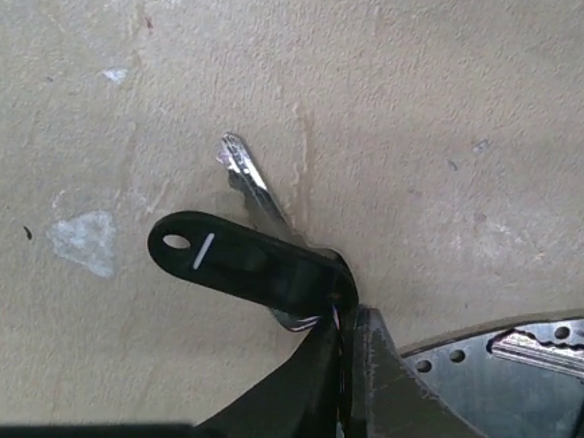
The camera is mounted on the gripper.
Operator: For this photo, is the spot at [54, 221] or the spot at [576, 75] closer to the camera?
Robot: The spot at [576, 75].
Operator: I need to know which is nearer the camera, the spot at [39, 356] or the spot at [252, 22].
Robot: The spot at [252, 22].
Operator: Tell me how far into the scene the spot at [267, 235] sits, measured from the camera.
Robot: Around 0.138 m.
